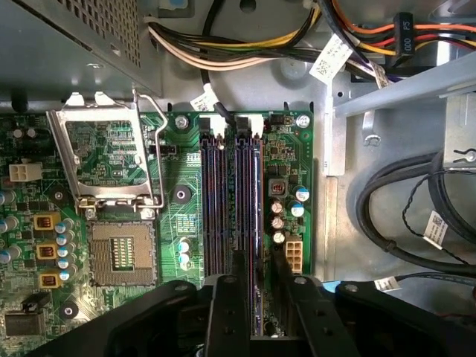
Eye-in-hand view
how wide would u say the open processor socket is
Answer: 4.0 centimetres
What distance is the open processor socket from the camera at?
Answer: 18.3 centimetres
